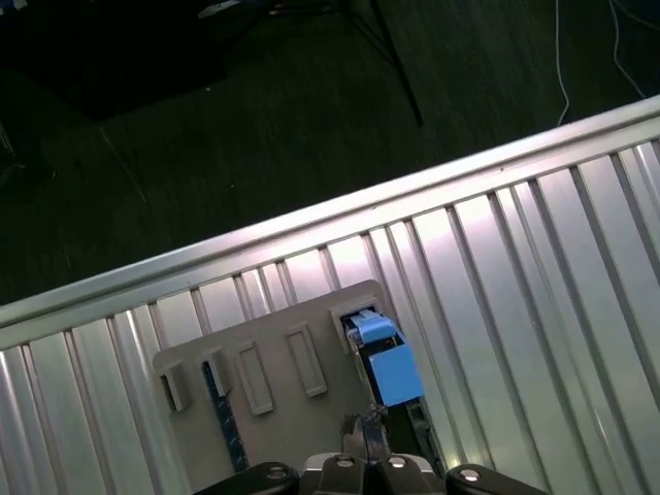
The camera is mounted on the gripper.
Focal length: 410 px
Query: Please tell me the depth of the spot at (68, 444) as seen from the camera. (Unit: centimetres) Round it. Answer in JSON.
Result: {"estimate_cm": 35}
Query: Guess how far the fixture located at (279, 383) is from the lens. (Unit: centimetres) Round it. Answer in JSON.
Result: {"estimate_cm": 34}
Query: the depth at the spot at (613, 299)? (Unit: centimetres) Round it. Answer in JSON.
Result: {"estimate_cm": 36}
